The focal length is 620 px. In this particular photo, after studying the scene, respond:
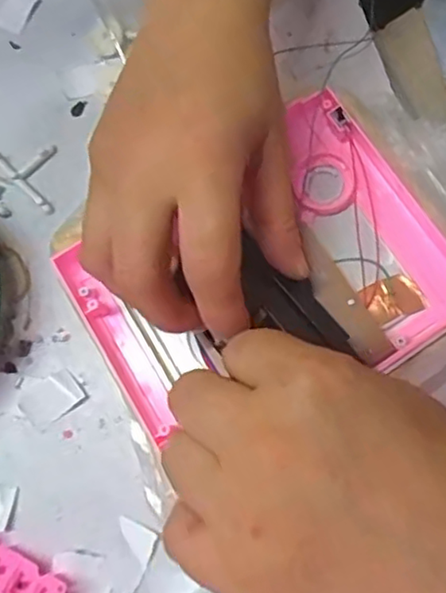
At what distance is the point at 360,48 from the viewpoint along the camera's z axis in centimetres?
35.3

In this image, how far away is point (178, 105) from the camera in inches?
9.00

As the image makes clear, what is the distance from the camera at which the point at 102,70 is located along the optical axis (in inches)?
14.68

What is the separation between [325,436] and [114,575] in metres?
0.191

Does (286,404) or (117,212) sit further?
(117,212)

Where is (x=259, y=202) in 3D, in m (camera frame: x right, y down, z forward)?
(0.016, -0.040, 0.256)

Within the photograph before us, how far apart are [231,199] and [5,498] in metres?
0.206

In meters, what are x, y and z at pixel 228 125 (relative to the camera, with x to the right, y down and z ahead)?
(0.003, -0.063, 0.224)

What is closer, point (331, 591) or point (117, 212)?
point (331, 591)

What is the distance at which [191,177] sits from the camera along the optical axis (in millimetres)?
222

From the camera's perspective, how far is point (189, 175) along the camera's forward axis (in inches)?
8.72

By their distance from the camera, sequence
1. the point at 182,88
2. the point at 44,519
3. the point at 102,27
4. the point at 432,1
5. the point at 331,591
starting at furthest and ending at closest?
the point at 432,1 > the point at 102,27 > the point at 44,519 > the point at 182,88 > the point at 331,591

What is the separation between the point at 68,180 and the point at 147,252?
14.5 centimetres

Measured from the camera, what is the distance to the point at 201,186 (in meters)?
0.220

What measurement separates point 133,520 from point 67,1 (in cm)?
30.3

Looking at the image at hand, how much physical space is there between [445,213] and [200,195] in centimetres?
14.1

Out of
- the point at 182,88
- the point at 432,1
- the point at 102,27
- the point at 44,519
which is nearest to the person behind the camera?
the point at 182,88

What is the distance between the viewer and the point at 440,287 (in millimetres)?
290

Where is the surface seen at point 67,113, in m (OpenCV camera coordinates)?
(-0.089, -0.109, 0.371)

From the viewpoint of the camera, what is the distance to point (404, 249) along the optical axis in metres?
0.295

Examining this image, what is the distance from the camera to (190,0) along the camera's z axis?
9.75 inches

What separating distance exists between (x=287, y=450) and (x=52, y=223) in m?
0.233
